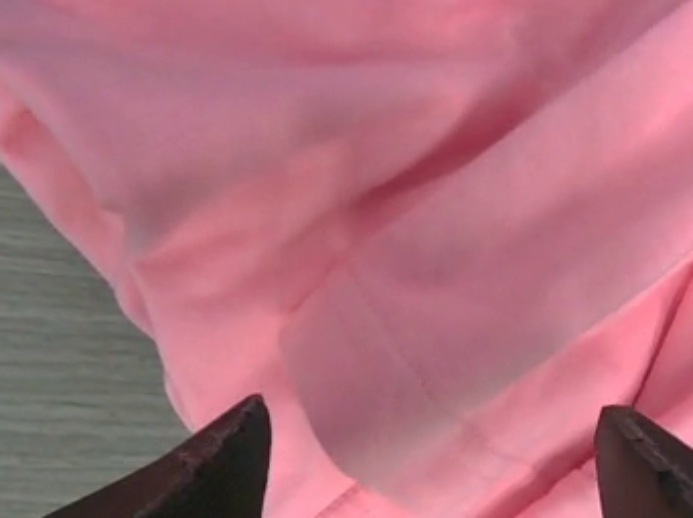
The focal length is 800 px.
Distance from the end of the fingers to the salmon-pink cloth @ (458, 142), please. (Unit: millimeters)

~69 millimeters.

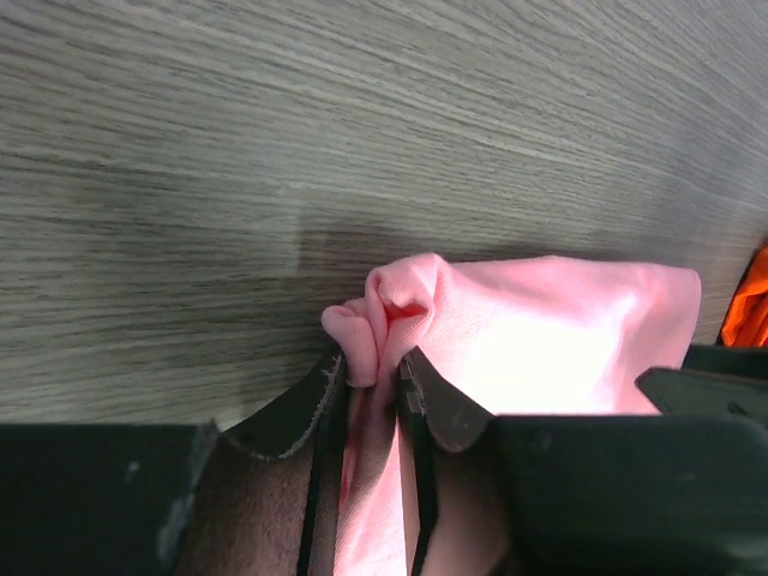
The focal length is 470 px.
Distance from the end of the fingers to the salmon-pink cloth @ (550, 335), please. (Unit: millimeters)

~76 millimeters.

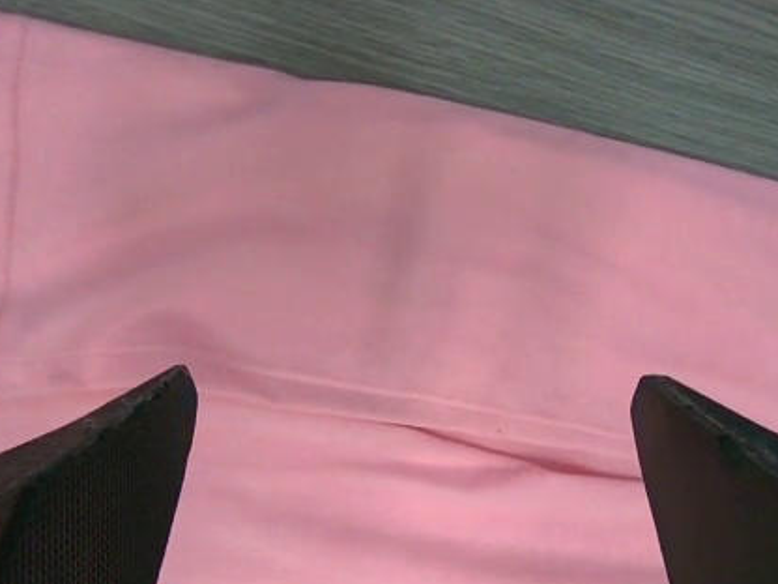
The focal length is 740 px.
Distance from the end of the fingers to the salmon-pink cloth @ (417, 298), please. (Unit: millimeters)

~104 millimeters.

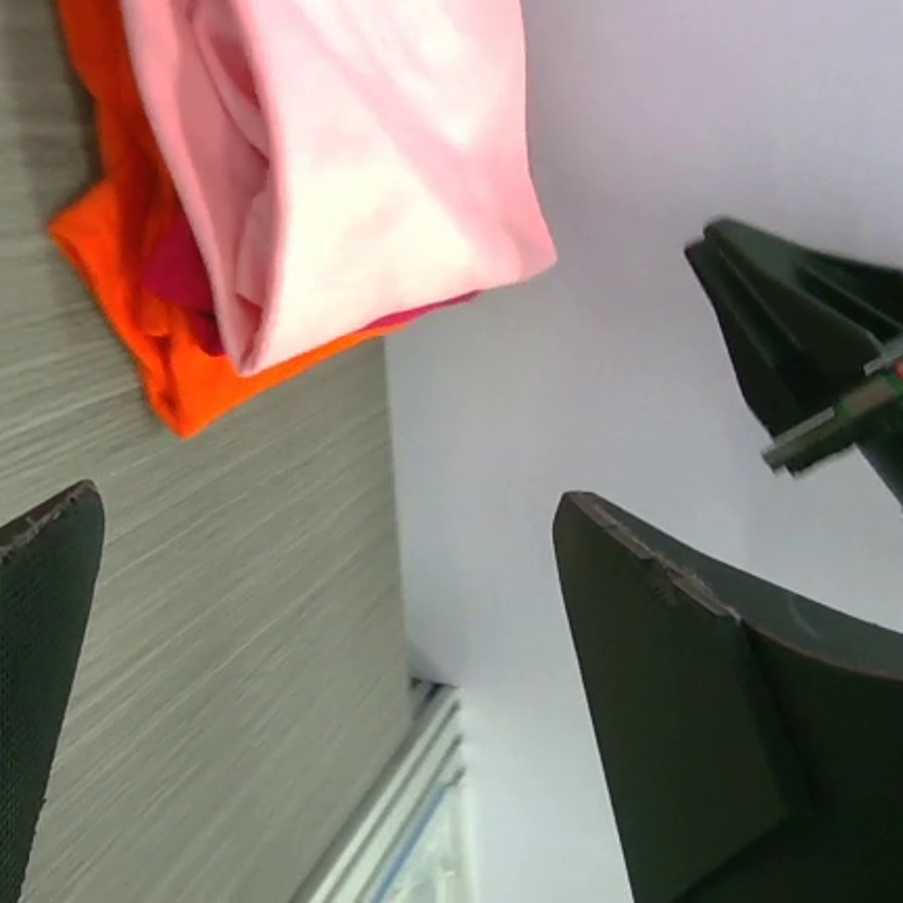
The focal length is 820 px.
Distance from the end of the fingers to the pink cloth @ (326, 49), please. (Unit: millimeters)

~163 millimeters.

